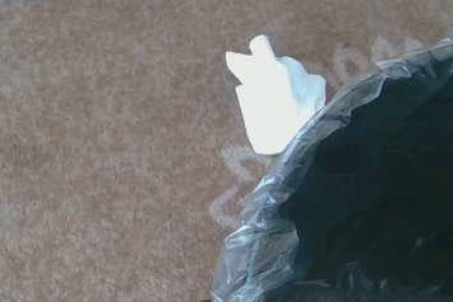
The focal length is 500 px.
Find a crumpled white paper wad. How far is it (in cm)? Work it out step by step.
Location: (274, 95)
Endpoints: (238, 103), (325, 79)
Apparent size = sqrt((325 - 238)^2 + (103 - 79)^2) = 90 px
Actual size: about 9.2 cm
Depth = focal length * actual size / apparent size = 500 * 9.2 / 90 = 51.1 cm
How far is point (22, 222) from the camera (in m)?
0.467
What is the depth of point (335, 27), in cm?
56.7
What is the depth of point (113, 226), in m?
0.475
